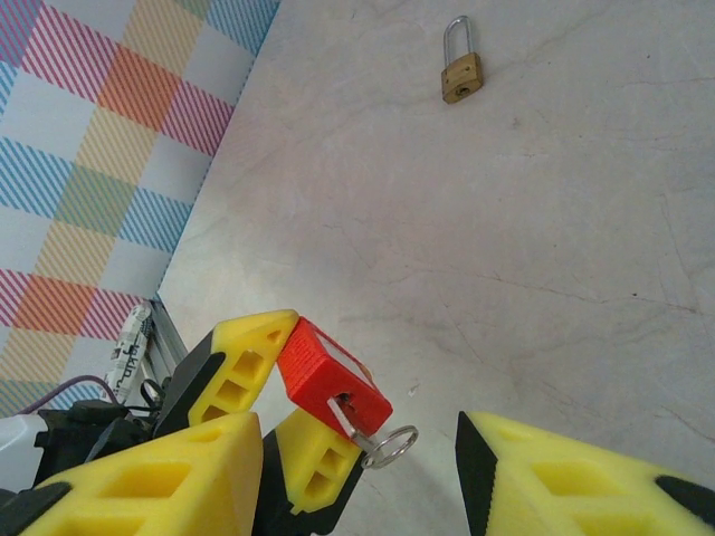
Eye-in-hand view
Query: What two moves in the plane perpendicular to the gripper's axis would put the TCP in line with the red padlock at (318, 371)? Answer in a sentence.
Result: Move 13 millimetres to the left and 27 millimetres down.
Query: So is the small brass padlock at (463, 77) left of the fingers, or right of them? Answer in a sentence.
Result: Pretty sure it's right.
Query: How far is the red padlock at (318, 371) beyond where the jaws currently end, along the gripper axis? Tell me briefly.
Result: Looks like 54 millimetres.
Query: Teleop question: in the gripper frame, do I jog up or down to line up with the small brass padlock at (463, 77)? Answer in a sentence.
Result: Move the gripper up.
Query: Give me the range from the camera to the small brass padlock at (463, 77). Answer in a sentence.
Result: It's about 313 millimetres away.
